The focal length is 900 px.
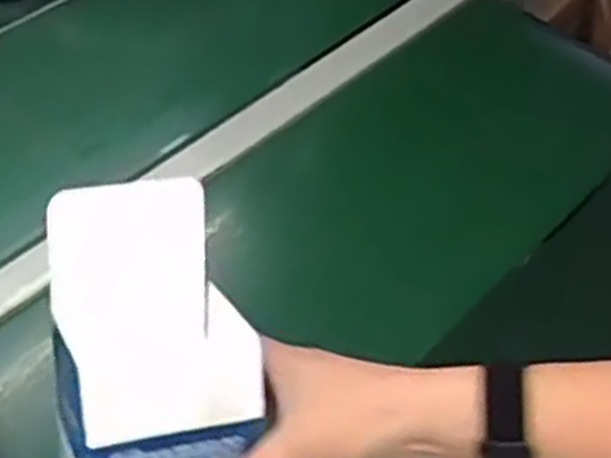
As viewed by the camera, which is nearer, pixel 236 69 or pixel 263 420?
pixel 263 420

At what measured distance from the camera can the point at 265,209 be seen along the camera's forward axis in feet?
2.844

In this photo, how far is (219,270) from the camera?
2.817 ft

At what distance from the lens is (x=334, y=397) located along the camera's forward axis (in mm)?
435

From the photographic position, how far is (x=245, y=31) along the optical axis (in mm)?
1096

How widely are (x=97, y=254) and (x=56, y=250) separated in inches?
0.79

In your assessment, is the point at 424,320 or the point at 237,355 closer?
the point at 237,355

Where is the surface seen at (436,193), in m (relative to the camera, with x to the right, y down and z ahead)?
(0.128, -0.035, 0.883)

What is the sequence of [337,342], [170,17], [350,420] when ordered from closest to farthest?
1. [350,420]
2. [337,342]
3. [170,17]

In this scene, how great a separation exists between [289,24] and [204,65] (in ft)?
0.386

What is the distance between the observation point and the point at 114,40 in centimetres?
105.6

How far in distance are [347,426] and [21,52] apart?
25.88 inches

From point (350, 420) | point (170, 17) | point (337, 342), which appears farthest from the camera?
point (170, 17)

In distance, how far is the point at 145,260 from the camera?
0.470 metres

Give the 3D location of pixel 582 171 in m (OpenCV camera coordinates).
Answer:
(0.269, -0.057, 0.875)

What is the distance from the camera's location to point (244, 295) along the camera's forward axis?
0.868m

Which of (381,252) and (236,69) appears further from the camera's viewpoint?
(236,69)

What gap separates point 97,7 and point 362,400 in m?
0.726

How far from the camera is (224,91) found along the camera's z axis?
1.138 meters

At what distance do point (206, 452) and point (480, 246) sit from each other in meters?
0.507

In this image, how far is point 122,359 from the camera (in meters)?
0.466

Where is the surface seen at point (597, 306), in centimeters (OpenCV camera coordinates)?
(26.7, 6.9, 84.0)

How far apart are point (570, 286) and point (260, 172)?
306 millimetres
